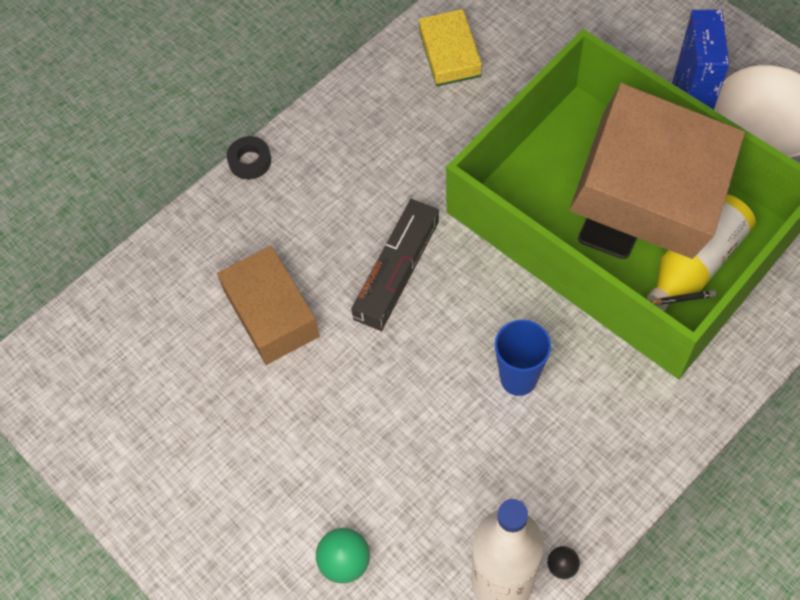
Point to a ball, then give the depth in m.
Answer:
[563,562], 1.391 m

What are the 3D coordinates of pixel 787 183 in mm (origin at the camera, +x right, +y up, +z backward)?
(520, 156, -1560)

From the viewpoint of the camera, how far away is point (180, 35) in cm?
260.3

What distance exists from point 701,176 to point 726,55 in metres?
0.18

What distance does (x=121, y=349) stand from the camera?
5.202 feet

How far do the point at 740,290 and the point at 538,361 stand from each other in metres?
0.27

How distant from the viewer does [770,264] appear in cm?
156.0

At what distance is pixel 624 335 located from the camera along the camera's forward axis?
5.071 feet

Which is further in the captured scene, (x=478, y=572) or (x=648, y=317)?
(x=648, y=317)

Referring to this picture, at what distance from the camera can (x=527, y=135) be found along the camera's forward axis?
170.1cm

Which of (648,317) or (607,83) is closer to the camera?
(648,317)

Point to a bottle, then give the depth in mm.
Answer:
(709, 259), 1535 mm

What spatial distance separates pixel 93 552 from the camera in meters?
2.09

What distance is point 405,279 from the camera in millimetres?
1592

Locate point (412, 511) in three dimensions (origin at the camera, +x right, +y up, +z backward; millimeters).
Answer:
(16, -267, -1467)

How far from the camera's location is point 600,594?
6.612 ft

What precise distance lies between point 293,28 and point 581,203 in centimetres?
128.6

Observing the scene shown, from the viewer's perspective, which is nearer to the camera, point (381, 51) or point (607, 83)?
point (607, 83)

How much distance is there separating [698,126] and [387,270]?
450 millimetres
